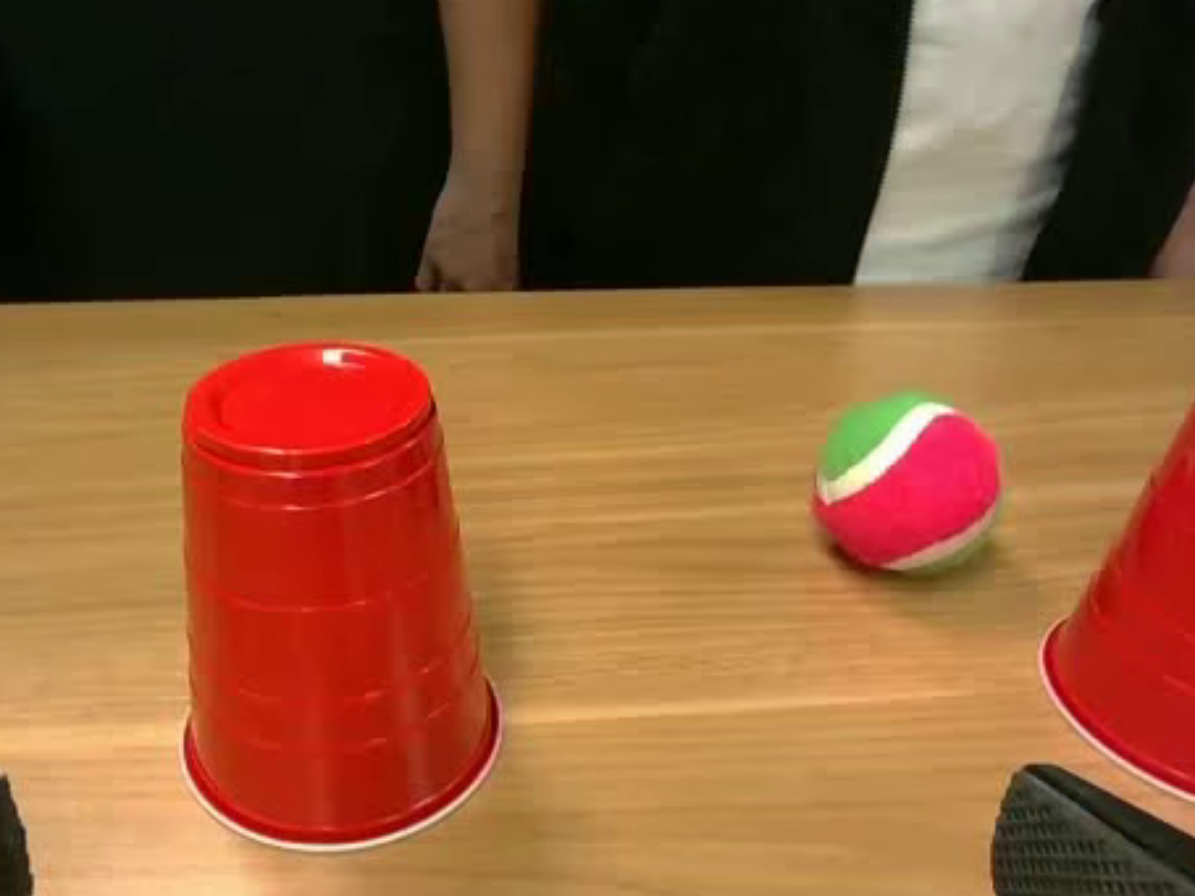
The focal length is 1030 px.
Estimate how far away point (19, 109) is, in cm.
58.3
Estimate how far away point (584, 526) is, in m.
0.409
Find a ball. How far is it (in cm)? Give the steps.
Pixel: (907, 474)
Edge pixels: (821, 466), (999, 501)
Size in the image = √((999 − 821)² + (501 − 466)²) = 181 px
Real size ≈ 6.0 cm
Distance from the camera = focal length × real size / size in the image = 1030 × 6.0 / 181 = 34.1 cm
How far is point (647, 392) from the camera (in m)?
0.507
